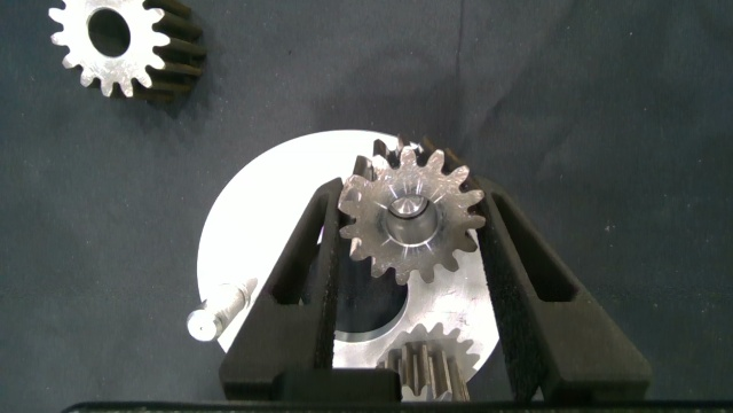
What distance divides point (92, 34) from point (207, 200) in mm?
70

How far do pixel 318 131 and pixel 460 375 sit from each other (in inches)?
4.75

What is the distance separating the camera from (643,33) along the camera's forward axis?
134 mm

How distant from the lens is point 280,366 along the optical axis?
6.6cm

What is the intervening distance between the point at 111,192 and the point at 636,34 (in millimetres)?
222

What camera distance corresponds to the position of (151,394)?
0.630 ft

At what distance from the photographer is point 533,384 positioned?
74mm

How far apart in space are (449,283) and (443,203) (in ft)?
0.207

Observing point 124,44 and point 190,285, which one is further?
point 190,285

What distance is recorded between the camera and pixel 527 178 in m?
0.149

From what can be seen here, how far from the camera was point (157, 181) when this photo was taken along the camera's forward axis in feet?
0.532

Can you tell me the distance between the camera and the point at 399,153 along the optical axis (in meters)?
0.106

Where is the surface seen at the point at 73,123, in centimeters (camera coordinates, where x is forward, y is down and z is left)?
(15.8, -3.6, 12.8)

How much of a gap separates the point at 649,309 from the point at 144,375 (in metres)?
0.242

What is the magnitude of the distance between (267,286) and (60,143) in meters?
0.146

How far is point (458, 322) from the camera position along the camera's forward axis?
16.1 cm

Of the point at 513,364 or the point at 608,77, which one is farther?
the point at 608,77

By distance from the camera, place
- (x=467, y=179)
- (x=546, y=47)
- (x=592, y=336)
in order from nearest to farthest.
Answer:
(x=592, y=336)
(x=467, y=179)
(x=546, y=47)

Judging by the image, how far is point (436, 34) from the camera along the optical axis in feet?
0.456

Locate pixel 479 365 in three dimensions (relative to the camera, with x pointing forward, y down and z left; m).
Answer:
(0.166, 0.071, -0.048)

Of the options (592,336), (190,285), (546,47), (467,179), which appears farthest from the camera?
(190,285)

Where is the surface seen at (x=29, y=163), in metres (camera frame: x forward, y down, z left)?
(0.165, -0.019, 0.153)

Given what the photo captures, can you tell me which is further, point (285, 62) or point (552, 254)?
point (285, 62)
